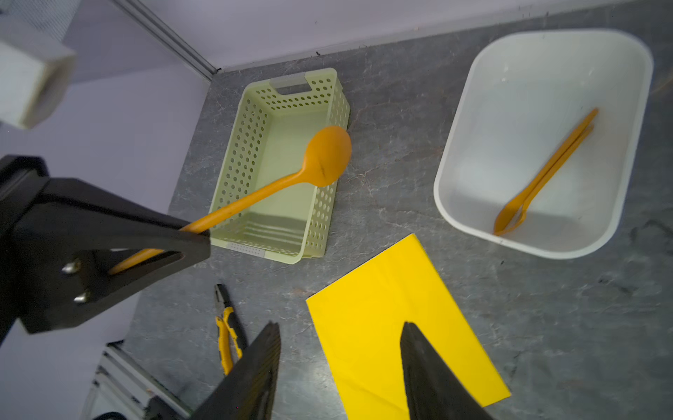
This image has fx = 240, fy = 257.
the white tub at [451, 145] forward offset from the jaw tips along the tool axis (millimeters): 233
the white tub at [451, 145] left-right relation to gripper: right
